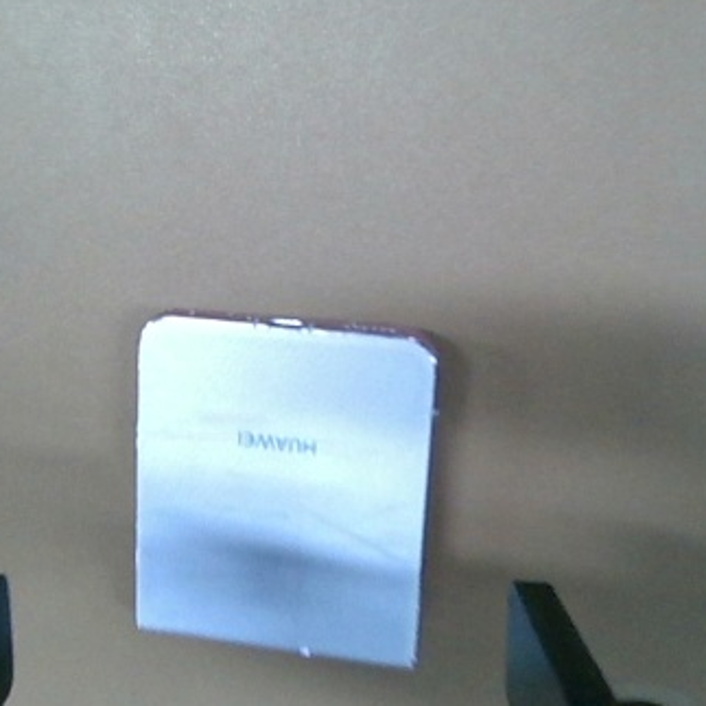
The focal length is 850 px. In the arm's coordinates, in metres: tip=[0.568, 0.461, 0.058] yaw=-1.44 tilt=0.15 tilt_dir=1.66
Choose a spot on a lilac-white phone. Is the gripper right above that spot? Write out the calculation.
Lilac-white phone: pixel (287, 486)
Going straight down, the gripper lands at: (303, 515)
Offset right in the picture ≈ -0.004 m
Offset up in the picture ≈ 0.008 m
Picture right, in the arm's axes = (cos(yaw), sin(yaw)) = (cos(-1.44), sin(-1.44)) = (0.130, -0.991)
Picture up, in the arm's axes = (-sin(yaw), cos(yaw)) = (0.991, 0.130)
Move = offset right × picture right + offset up × picture up = -0.004 × (0.130, -0.991) + 0.008 × (0.991, 0.130) = (0.007, 0.005) m
New position = tip + move = (0.568, 0.461) + (0.007, 0.005) = (0.575, 0.466) m
Distance to move = √(0.007² + 0.005²) = 0.009 m
Lined up (within 0.02 m)? 0.009 < 0.02, so yes
